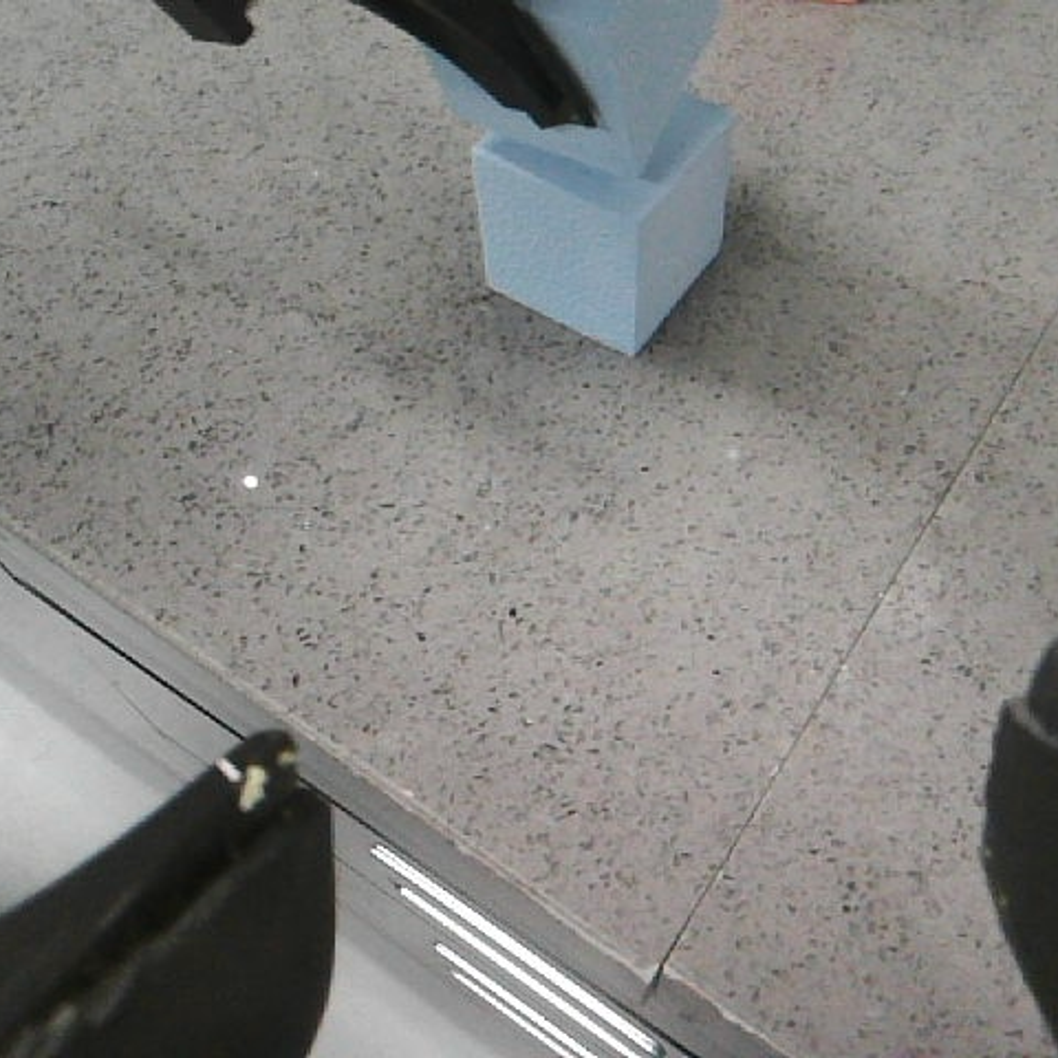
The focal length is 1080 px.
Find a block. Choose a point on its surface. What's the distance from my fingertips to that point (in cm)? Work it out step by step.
Where the fingertips would meet: pixel (656, 801), depth ≈ 11.7 cm
Block: pixel (598, 247), depth ≈ 32.7 cm
Forward = object depth - fingertip depth = 32.7 - 11.7 = 21.0 cm
Right of the fingertips ≈ -1.2 cm
Down from the fingertips ≈ -10.9 cm
Straight-line distance = √(forward² + right² + down²) = √(21.0² + (-1.2)² + (-10.9)²) = 23.7 cm
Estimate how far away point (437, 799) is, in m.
0.280
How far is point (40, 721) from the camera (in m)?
1.173
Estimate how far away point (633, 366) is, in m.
0.359
